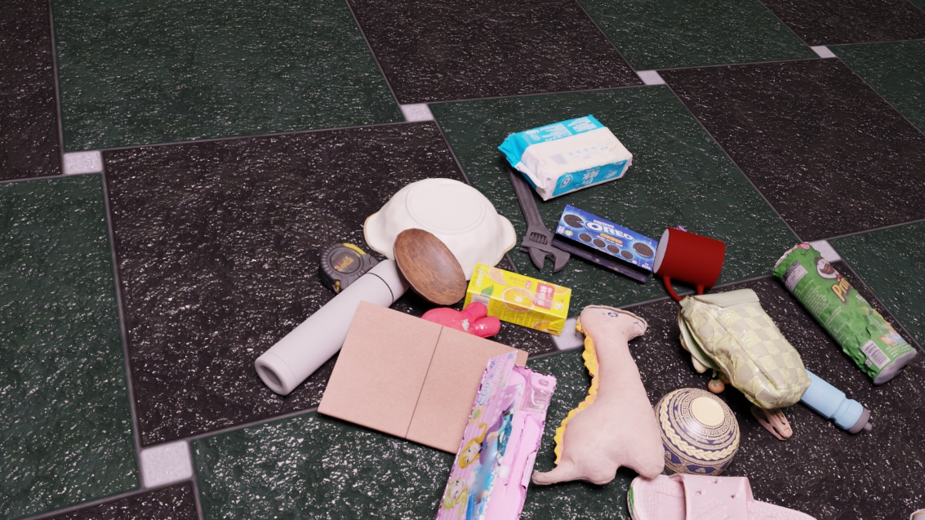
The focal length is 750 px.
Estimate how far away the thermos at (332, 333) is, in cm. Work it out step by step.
Edges: (264, 383), (399, 274)
Actual span across the line of sight ≈ 21.0 cm
Span in the image = √((399 - 264)² + (383 - 274)²) = 174 px
Depth = focal length × actual span / span in the image = 750 × 21.0 / 174 = 90.5 cm
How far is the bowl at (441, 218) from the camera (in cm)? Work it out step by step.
Edges: (378, 210), (513, 247)
Actual span across the line of sight ≈ 19.7 cm
Span in the image = √((513 - 378)² + (247 - 210)²) = 140 px
Depth = focal length × actual span / span in the image = 750 × 19.7 / 140 = 105.5 cm
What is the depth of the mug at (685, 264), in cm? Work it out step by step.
Edges: (696, 233), (676, 300)
Actual span across the line of sight ≈ 10.1 cm
Span in the image = √((696 - 676)² + (300 - 233)²) = 70 px
Depth = focal length × actual span / span in the image = 750 × 10.1 / 70 = 108.2 cm
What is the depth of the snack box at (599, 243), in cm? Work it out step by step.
Edges: (557, 225), (653, 264)
Actual span across the line of sight ≈ 15.2 cm
Span in the image = √((653 - 557)² + (264 - 225)²) = 104 px
Depth = focal length × actual span / span in the image = 750 × 15.2 / 104 = 109.6 cm
